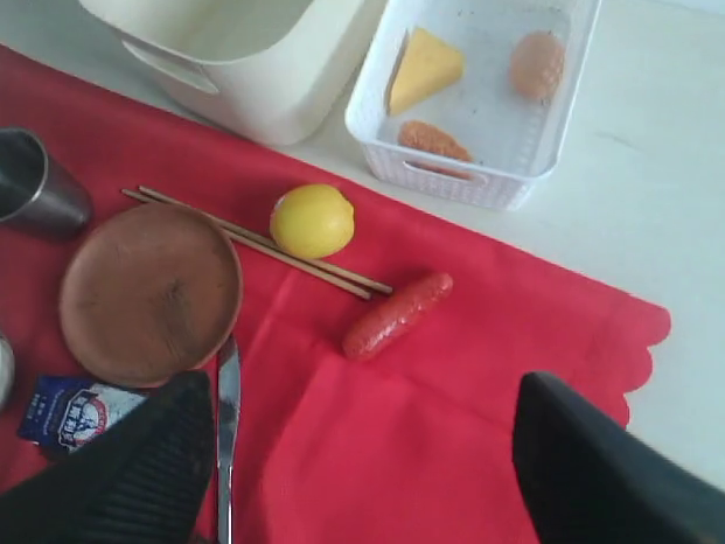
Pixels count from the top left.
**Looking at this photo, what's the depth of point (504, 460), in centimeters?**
40.8 cm

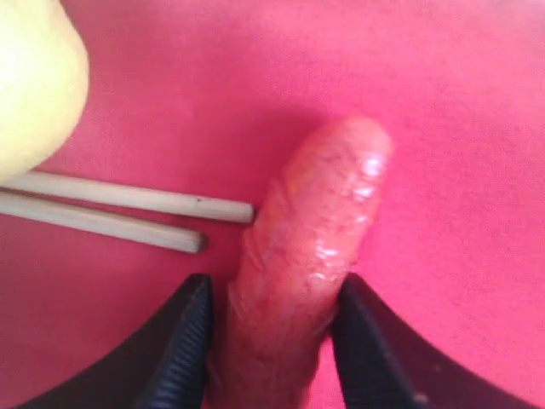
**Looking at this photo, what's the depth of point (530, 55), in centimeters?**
10.9 cm

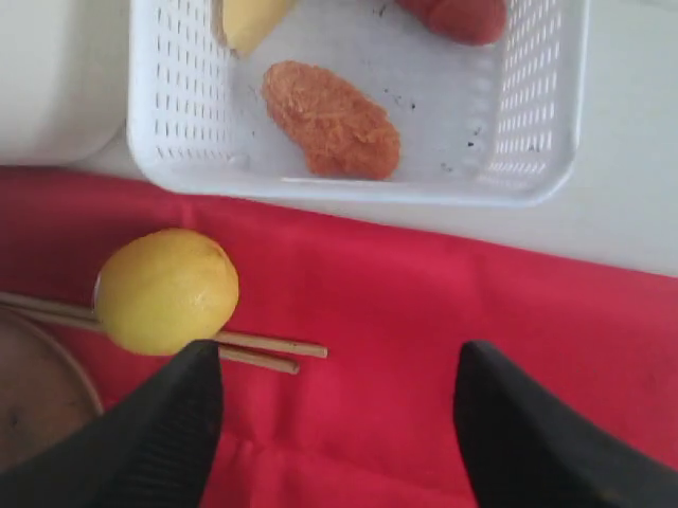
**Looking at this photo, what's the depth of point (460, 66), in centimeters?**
24.5 cm

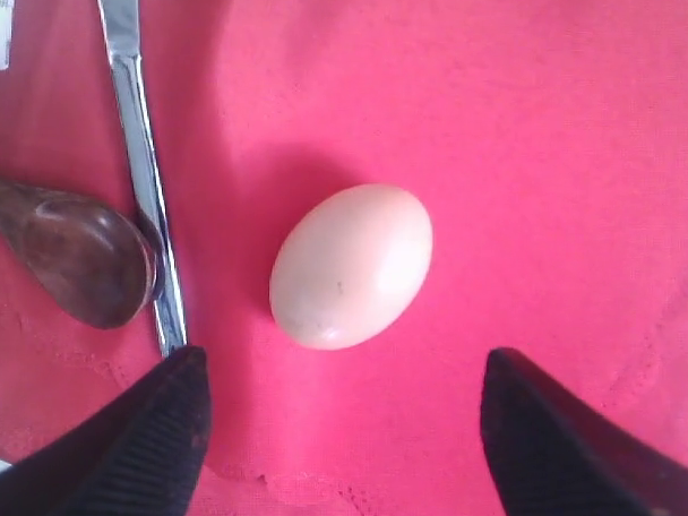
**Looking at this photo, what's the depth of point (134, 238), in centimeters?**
18.7 cm

